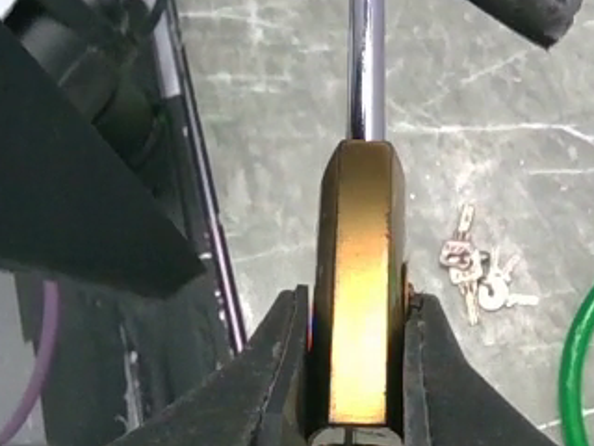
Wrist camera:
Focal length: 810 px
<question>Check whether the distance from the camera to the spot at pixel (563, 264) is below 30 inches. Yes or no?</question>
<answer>yes</answer>
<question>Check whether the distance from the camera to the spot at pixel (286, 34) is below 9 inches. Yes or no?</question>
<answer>no</answer>
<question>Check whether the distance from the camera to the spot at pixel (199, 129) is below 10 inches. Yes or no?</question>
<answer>no</answer>
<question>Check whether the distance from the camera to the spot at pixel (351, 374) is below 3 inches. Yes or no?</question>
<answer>no</answer>
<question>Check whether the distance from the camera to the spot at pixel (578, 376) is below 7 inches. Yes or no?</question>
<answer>no</answer>
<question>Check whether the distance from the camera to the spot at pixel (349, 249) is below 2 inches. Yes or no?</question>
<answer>no</answer>
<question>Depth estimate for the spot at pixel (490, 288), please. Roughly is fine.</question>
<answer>Depth: 18 inches.</answer>
